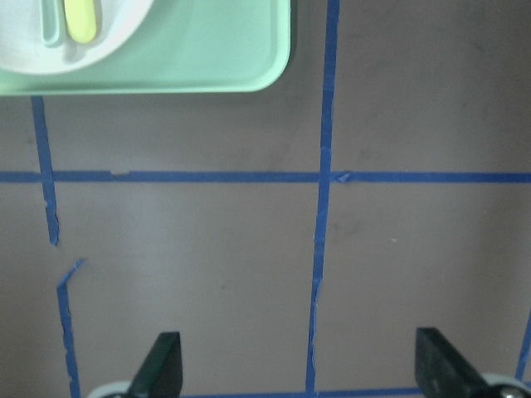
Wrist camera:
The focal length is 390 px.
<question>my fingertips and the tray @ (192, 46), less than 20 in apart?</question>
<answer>yes</answer>
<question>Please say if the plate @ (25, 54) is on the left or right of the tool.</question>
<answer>left</answer>
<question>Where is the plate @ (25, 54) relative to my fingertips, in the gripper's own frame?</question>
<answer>left by 8.0 in / up by 6.2 in / forward by 6.0 in</answer>
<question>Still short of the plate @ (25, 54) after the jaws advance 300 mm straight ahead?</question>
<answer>no</answer>
